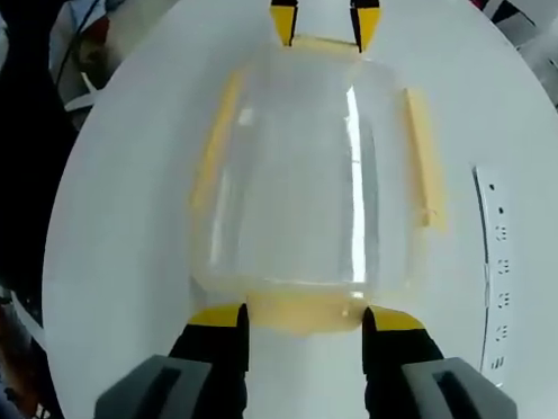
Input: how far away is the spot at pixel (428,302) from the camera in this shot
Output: 18.4 centimeters.
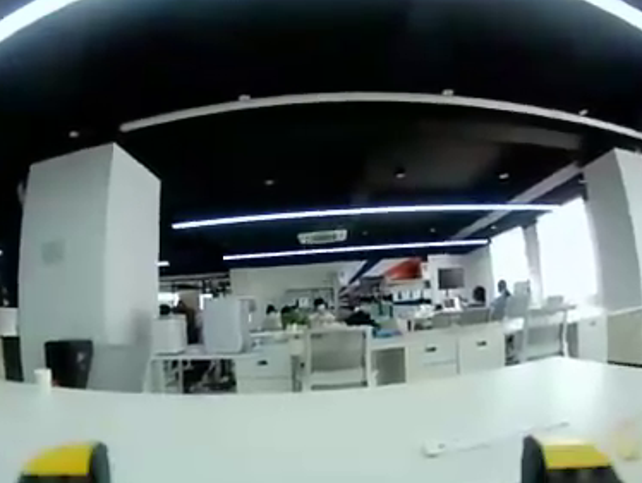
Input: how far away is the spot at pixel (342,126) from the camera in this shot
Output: 347.6 centimeters.
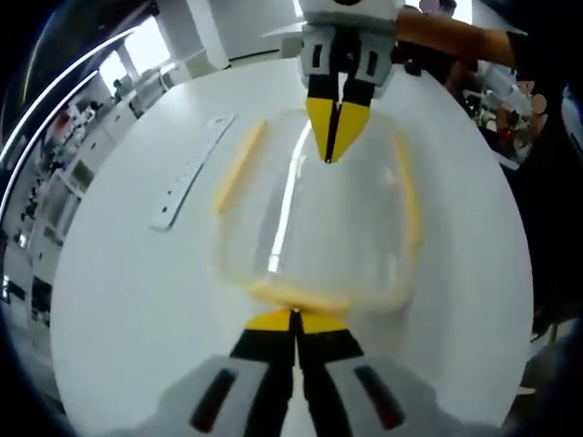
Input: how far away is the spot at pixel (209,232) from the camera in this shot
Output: 23.2 centimeters.
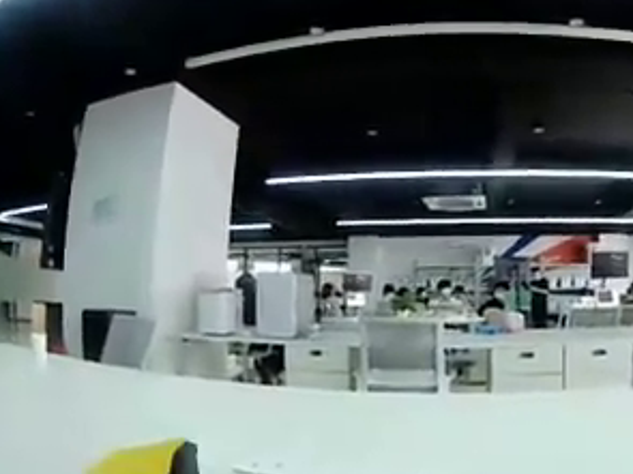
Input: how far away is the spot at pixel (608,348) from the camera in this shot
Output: 205.1 centimeters.
